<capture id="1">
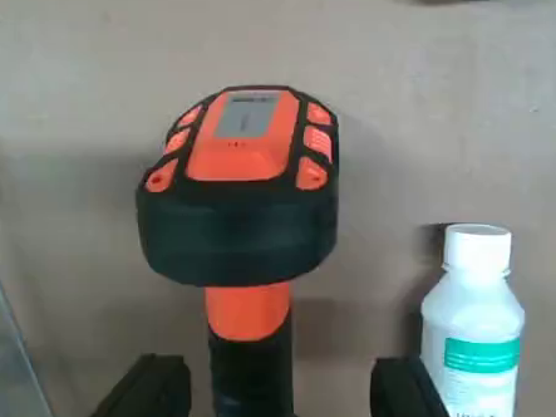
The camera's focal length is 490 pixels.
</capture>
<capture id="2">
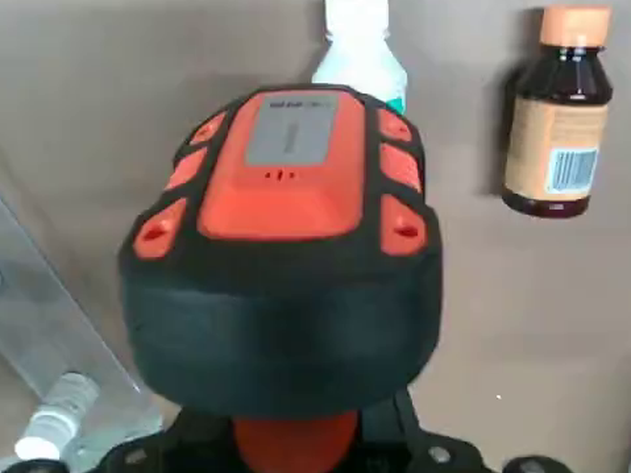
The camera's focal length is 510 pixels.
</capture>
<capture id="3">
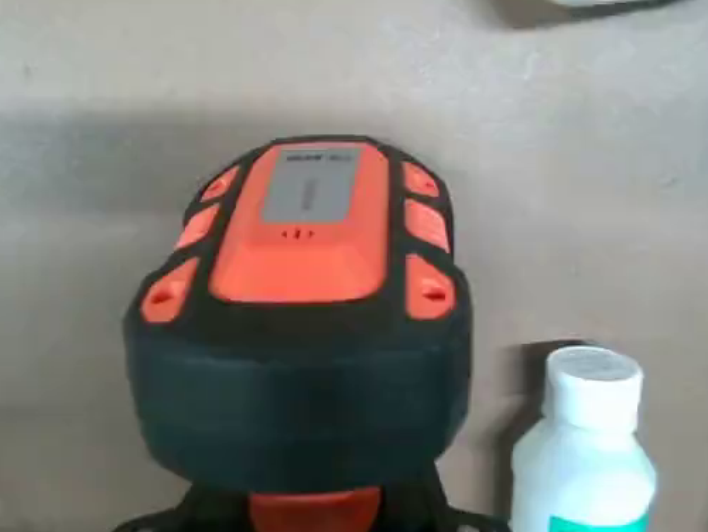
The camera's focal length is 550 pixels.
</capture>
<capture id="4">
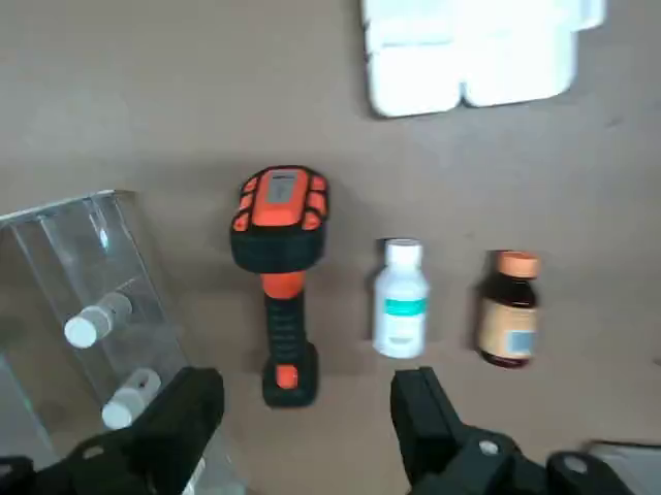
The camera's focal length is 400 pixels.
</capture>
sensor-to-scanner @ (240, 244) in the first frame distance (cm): 14.5
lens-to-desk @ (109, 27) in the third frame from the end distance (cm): 25.9
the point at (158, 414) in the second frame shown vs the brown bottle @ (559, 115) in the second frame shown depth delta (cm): 16.1
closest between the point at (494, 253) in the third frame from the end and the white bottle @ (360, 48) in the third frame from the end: white bottle @ (360, 48) in the third frame from the end
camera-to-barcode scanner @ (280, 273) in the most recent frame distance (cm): 27.6
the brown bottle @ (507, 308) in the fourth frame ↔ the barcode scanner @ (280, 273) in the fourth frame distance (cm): 19.7
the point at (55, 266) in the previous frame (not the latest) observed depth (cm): 18.2
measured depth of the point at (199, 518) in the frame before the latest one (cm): 11.1
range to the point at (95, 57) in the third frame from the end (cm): 26.7
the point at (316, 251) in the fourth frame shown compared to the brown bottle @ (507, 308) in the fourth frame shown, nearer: point at (316, 251) in the fourth frame shown
